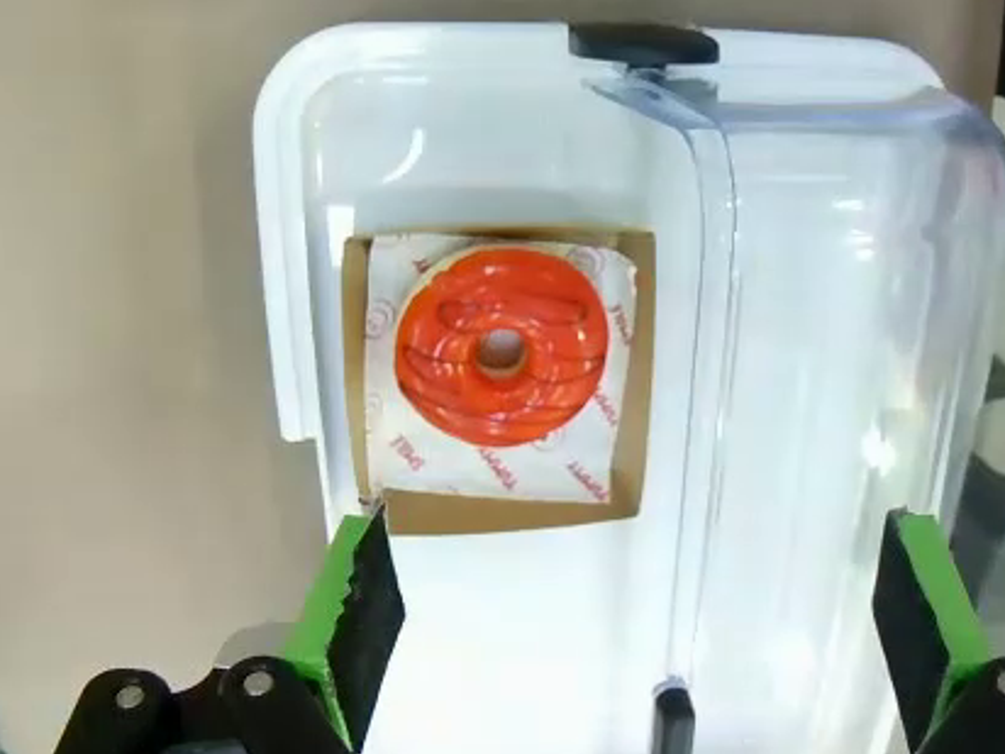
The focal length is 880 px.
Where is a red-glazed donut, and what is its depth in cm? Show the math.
Pixel: (501, 289)
Edges: (396, 346), (606, 346)
Size in the image = 606 - 396 = 210 px
Actual size ≈ 8.8 cm
Distance = focal length · actual size / size in the image = 880 · 8.8 / 210 = 36.9 cm
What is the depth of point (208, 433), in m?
0.392
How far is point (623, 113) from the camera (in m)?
0.368
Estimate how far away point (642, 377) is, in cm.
39.2
